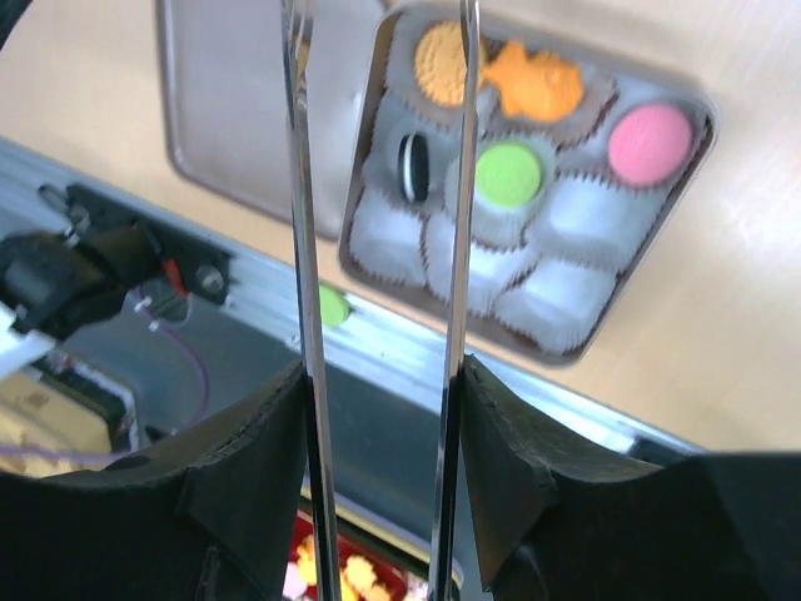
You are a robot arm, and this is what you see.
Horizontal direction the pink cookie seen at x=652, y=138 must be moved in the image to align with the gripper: left.
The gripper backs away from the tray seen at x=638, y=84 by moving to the left.
